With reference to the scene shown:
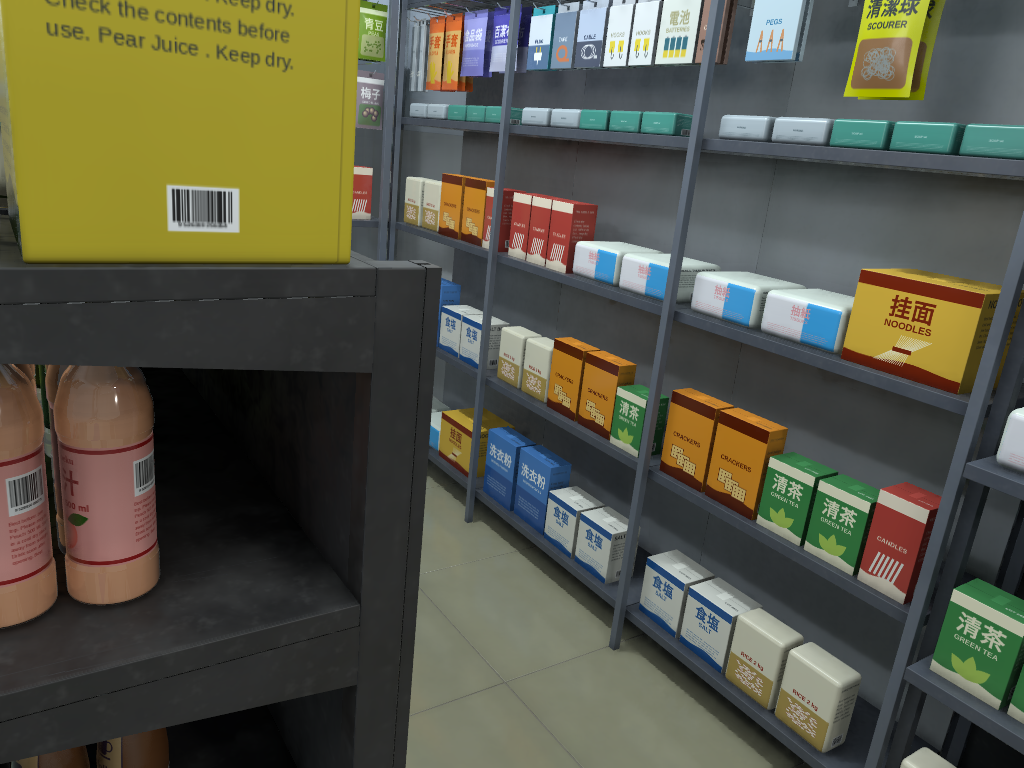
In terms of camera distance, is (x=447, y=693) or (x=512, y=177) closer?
(x=447, y=693)

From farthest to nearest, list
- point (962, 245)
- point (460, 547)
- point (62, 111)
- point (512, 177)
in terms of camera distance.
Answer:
point (512, 177) > point (460, 547) > point (962, 245) > point (62, 111)

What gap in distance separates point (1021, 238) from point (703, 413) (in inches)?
34.08

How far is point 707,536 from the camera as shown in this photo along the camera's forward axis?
2.471 meters

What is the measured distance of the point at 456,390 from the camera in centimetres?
374.1

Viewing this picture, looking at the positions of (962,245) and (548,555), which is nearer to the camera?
(962,245)

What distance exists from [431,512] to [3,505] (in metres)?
2.655

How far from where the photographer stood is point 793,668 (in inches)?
74.29

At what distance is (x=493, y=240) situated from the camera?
2749 mm

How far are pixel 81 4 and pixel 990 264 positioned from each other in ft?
5.980

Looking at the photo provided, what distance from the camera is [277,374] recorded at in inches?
29.12

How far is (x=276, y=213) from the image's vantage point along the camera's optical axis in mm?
492

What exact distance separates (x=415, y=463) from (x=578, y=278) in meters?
1.898

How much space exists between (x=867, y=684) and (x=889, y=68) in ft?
4.949

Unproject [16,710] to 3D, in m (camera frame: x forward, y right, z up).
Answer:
(0.488, -0.310, -0.204)

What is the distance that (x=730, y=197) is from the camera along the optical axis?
2285 millimetres

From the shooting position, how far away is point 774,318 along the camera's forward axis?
1.854 meters

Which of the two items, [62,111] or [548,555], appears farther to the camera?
[548,555]

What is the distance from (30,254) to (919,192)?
1.892 m

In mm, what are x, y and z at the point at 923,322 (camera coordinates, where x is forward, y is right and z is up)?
(1560, 822, 123)

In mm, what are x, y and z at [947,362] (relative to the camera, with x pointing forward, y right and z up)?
(1528, 852, 42)

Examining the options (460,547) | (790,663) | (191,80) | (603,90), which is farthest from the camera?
(460,547)

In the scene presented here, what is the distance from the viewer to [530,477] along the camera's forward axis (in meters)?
2.776
